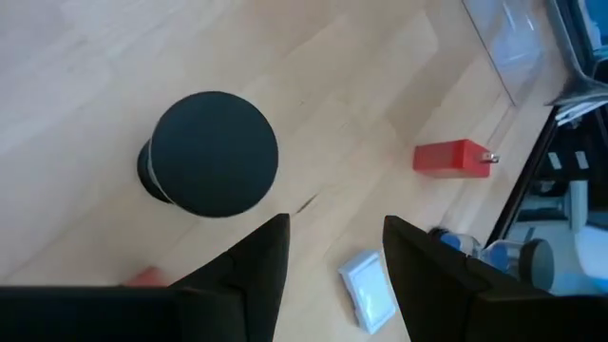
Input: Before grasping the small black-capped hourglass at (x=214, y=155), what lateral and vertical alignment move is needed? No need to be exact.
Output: Roughly 43 millimetres to the left and 24 millimetres up.
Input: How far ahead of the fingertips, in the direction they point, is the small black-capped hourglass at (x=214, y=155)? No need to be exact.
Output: Roughly 9 millimetres.
